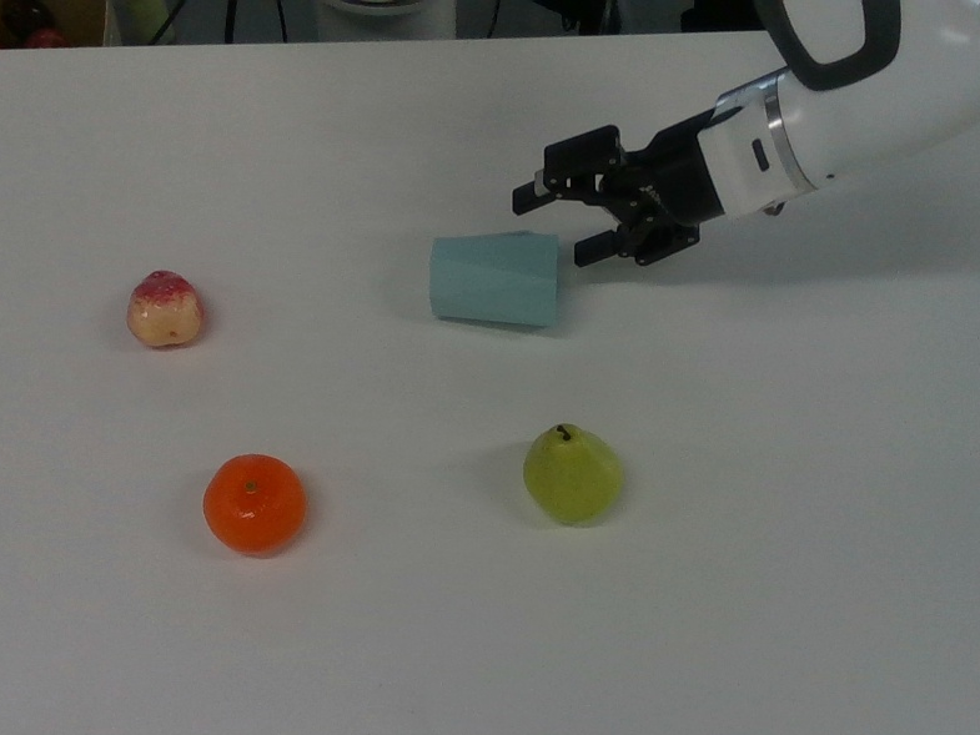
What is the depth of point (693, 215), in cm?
82.8
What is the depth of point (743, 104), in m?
0.76
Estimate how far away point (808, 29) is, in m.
0.71
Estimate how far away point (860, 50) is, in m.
0.70
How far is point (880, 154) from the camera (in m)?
0.75
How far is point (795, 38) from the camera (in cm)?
71.3
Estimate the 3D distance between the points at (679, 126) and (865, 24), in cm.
15.8
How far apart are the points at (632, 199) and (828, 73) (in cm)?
17.2
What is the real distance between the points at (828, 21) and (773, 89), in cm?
6.8
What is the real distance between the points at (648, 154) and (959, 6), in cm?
22.3
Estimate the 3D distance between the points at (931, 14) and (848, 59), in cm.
5.5
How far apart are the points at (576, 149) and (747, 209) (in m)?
0.14
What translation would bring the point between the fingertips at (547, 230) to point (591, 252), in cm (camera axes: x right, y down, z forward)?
3.8, 1.5, 2.1
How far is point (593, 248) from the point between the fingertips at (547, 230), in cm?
4.7
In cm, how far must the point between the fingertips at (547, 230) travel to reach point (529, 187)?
5.9
